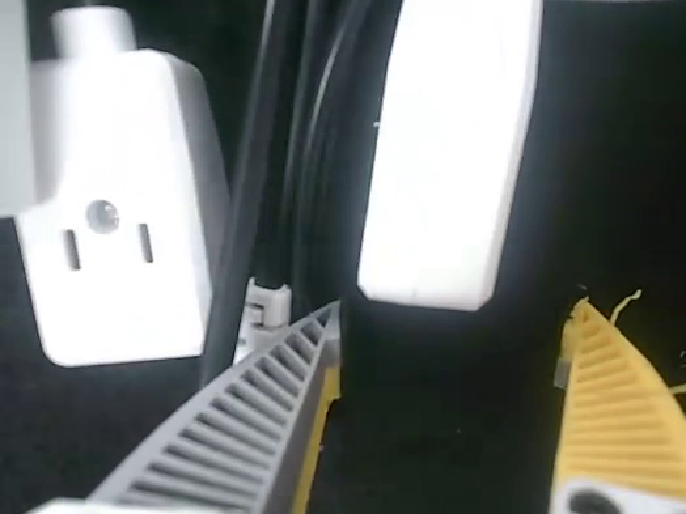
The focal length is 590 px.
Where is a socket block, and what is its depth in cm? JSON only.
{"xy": [117, 219], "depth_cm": 9.4}
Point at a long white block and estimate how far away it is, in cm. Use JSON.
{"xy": [452, 128], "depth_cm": 8.2}
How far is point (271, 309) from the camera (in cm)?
11.6
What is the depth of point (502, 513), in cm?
13.6
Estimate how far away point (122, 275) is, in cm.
9.5
